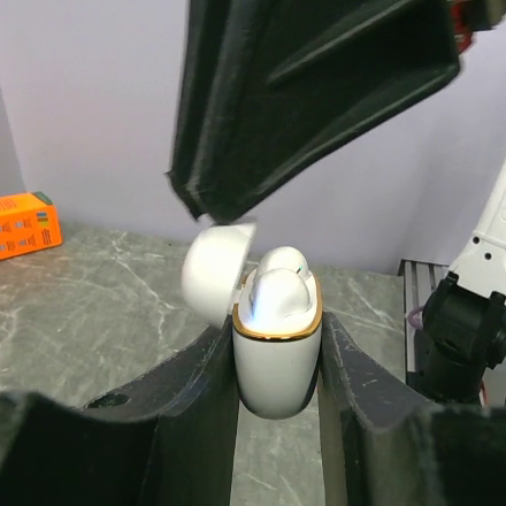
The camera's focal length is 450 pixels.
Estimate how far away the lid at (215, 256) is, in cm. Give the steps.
Actual span ≈ 2.4 cm
Edges: (197, 313), (226, 226)
Span in pixels = √((226 - 197)² + (313 - 226)²) = 92 px
Depth = focal length × actual span / span in pixels = 450 × 2.4 / 92 = 11.7 cm
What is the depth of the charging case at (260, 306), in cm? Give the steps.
Actual span ≈ 5.1 cm
Edges: (216, 227), (311, 396)
Span in pixels = √((311 - 216)² + (396 - 227)²) = 194 px
Depth = focal length × actual span / span in pixels = 450 × 5.1 / 194 = 11.8 cm
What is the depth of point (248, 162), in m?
0.113
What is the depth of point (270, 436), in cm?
45.6
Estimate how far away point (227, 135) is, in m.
0.107
